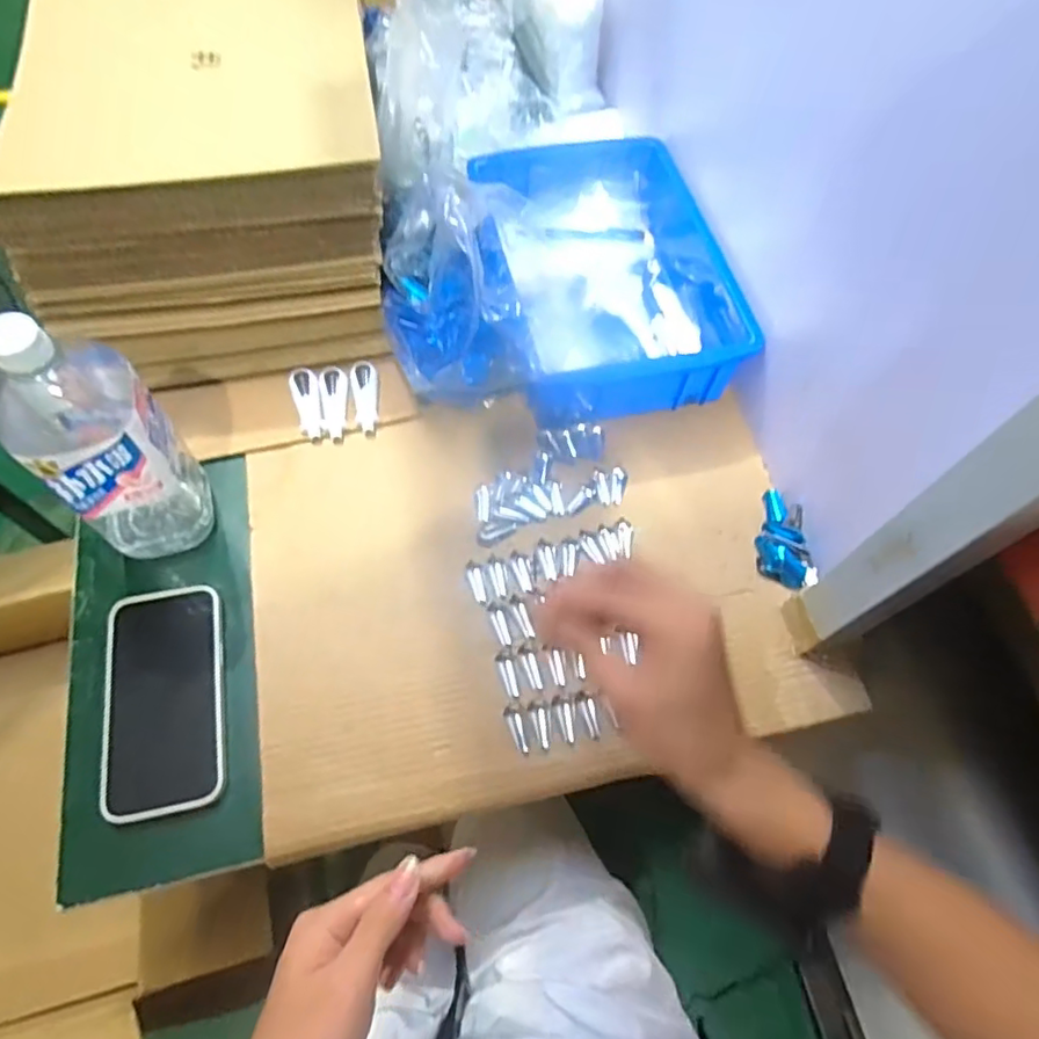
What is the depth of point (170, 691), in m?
0.513
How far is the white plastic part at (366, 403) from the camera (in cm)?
65.4
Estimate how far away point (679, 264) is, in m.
0.646
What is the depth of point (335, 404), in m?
0.644
